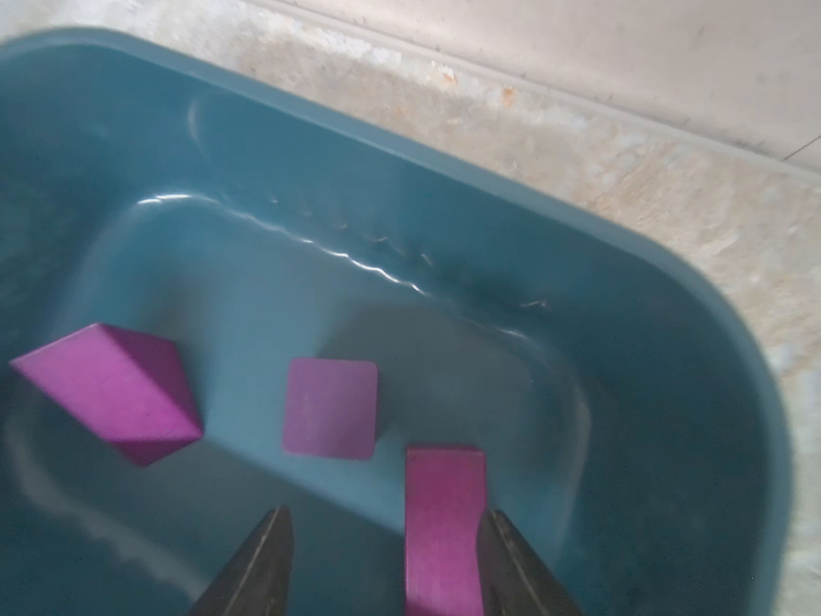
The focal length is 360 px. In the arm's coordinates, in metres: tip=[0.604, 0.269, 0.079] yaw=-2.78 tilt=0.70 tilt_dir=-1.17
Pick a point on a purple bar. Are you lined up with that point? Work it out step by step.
Purple bar: at (446, 472)
Spot straight below the gripper: (391, 485)
Offset right in the image ≈ 0.020 m
Offset up in the image ≈ 0.006 m
Image right, in the arm's axes = (cos(yaw), sin(yaw)) = (cos(-2.78), sin(-2.78)) = (-0.935, -0.354)
Image up, in the arm's axes = (-sin(yaw), cos(yaw)) = (0.354, -0.935)
Move = offset right * image right + offset up * image up = 0.020 * (-0.935, -0.354) + 0.006 * (0.354, -0.935) = (-0.017, -0.013) m
Goal = tip + move = (0.604, 0.269) + (-0.017, -0.013) = (0.587, 0.256) m
Distance to move = sqrt((-0.017)^2 + (-0.013)^2) = 0.021 m
Lined up (within 0.02 m)? 0.021 >= 0.02, so no
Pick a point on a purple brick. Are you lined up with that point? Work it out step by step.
Purple brick: at (110, 373)
Spot straight below the gripper: (391, 485)
Offset right in the image ≈ -0.099 m
Offset up in the image ≈ 0.037 m
Image right, in the arm's axes = (cos(yaw), sin(yaw)) = (cos(-2.78), sin(-2.78)) = (-0.935, -0.354)
Image up, in the arm's axes = (-sin(yaw), cos(yaw)) = (0.354, -0.935)
Move = offset right * image right + offset up * image up = -0.099 * (-0.935, -0.354) + 0.037 * (0.354, -0.935) = (0.106, 0.000) m
Goal = tip + move = (0.604, 0.269) + (0.106, 0.000) = (0.710, 0.269) m
Distance to move = sqrt(0.106^2 + 0.000^2) = 0.106 m
Lined up (within 0.02 m)? 0.106 >= 0.02, so no
